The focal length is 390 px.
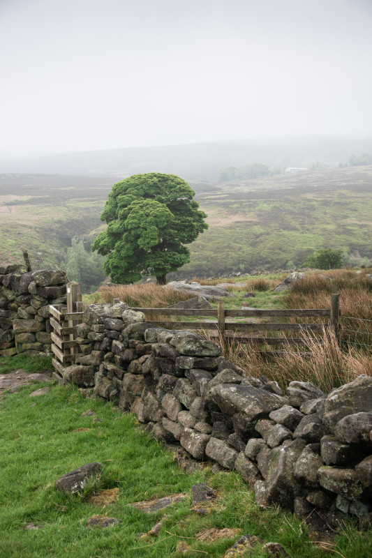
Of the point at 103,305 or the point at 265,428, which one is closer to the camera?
the point at 265,428

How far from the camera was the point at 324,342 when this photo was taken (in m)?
6.86

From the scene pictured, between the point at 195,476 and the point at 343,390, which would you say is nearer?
the point at 343,390

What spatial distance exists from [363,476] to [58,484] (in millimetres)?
3284

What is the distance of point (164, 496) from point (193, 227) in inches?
1020

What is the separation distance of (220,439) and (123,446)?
156cm

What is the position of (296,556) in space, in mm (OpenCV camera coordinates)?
(800, 2005, 2797)

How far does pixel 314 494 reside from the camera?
3209mm

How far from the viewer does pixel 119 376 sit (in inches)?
288

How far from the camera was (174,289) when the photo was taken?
62.8ft

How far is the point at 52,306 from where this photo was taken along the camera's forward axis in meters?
10.4

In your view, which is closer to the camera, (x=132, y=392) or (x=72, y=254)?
(x=132, y=392)

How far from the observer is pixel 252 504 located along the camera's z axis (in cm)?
351

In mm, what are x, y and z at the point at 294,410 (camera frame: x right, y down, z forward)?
(1123, 1357, 4004)

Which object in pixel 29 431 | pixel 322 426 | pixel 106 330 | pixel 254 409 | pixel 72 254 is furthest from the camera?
pixel 72 254

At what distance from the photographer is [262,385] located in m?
5.12

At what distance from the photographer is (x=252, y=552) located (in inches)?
114

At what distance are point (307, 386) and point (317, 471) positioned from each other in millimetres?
1454

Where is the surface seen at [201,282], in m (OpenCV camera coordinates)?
(1.08, 0.27, 27.19)

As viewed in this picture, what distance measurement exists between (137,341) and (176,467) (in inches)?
100

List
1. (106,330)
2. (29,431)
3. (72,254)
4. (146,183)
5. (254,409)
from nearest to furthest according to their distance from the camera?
1. (254,409)
2. (29,431)
3. (106,330)
4. (146,183)
5. (72,254)

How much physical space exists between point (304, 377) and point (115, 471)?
3261mm

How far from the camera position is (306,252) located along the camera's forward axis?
7306cm
